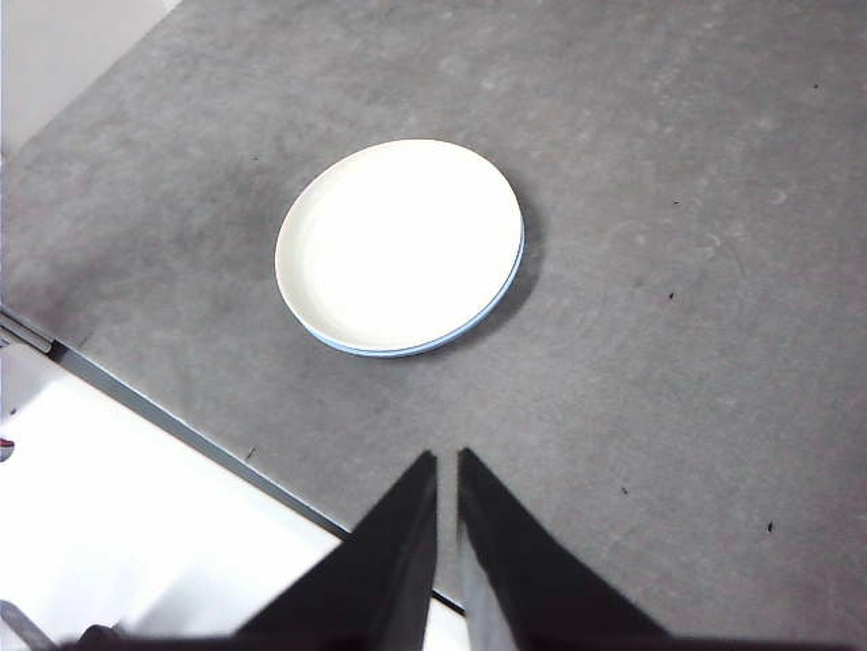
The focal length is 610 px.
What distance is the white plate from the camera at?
20.2 inches
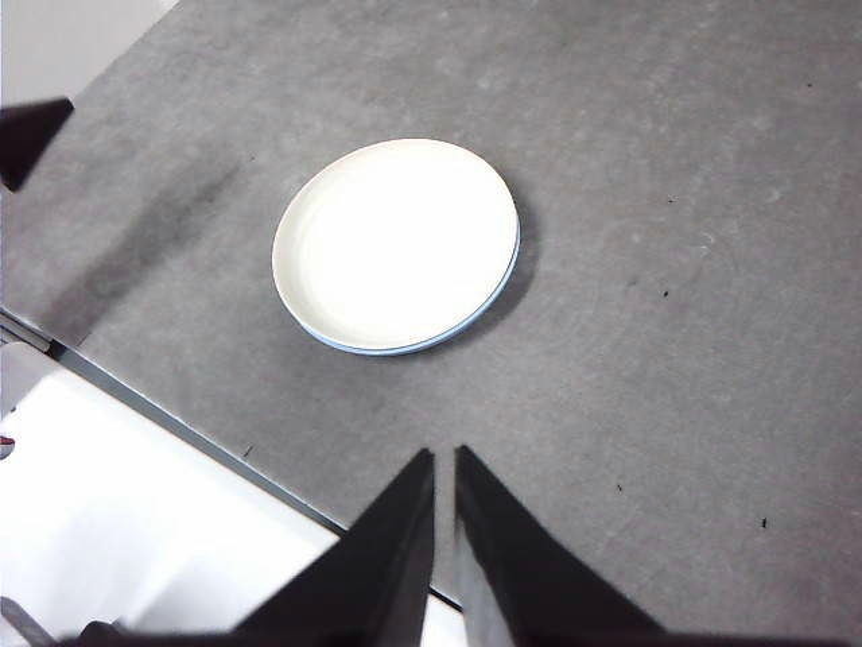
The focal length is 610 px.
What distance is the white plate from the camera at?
20.1 inches
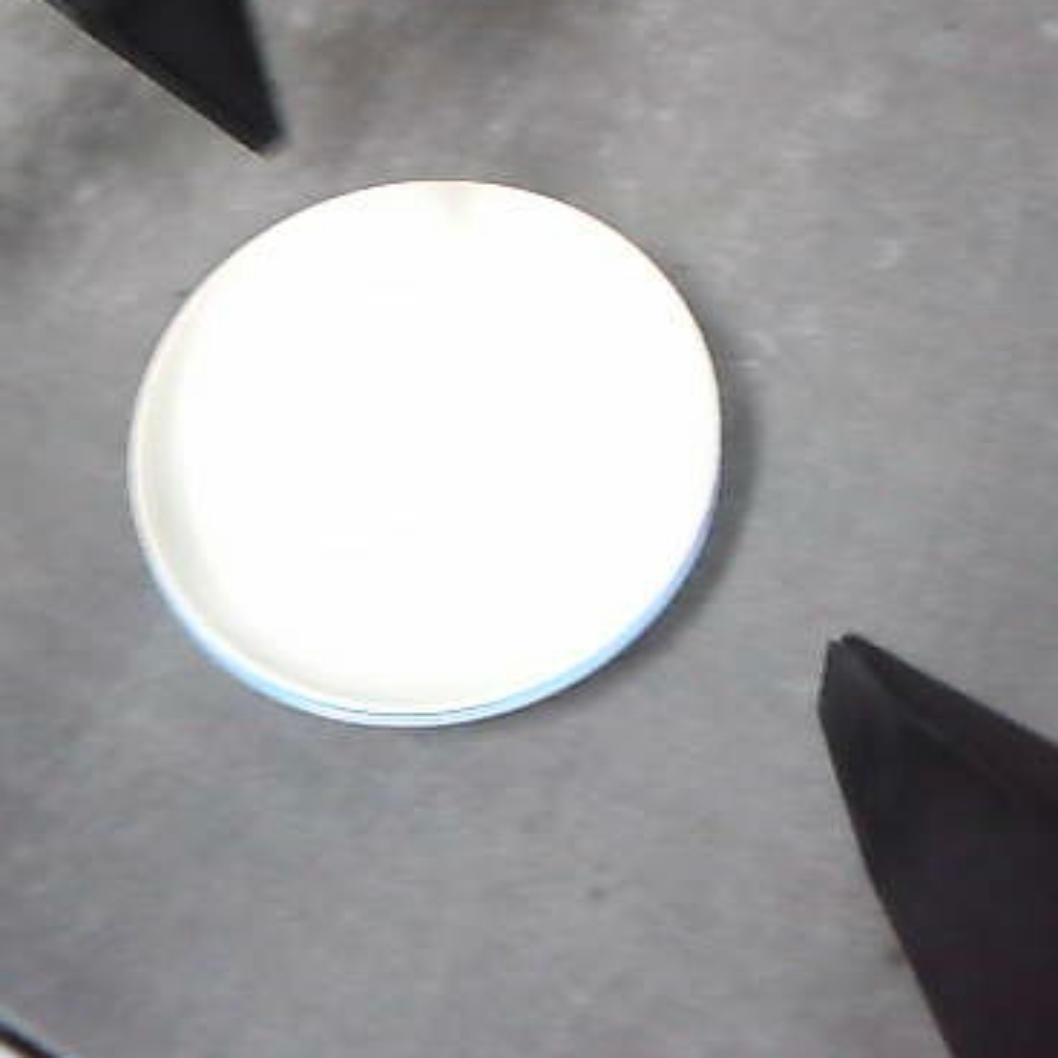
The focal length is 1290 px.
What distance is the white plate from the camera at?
18.8 inches
